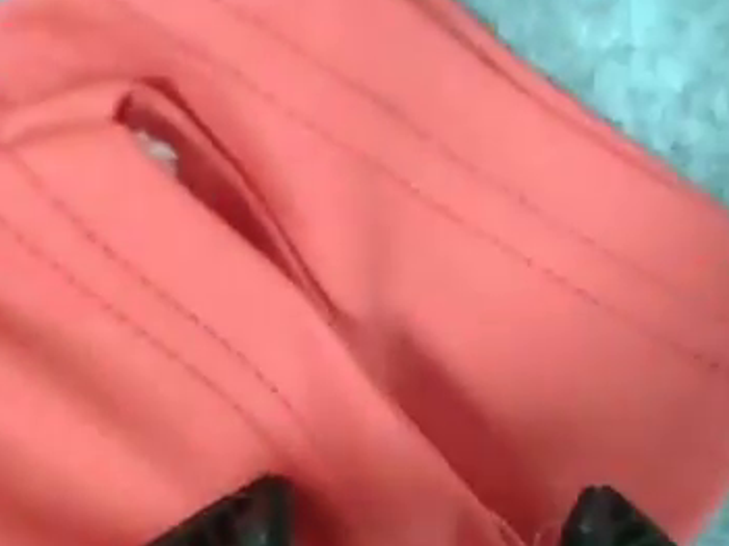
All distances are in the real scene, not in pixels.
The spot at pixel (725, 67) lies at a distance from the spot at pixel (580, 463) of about 2.1 inches.
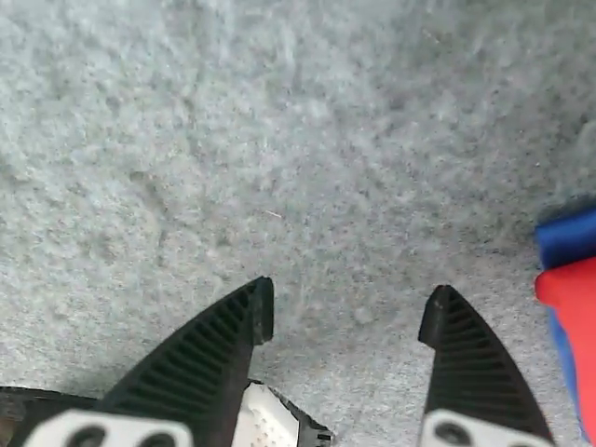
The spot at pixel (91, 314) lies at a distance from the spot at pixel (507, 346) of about 9.0 inches.
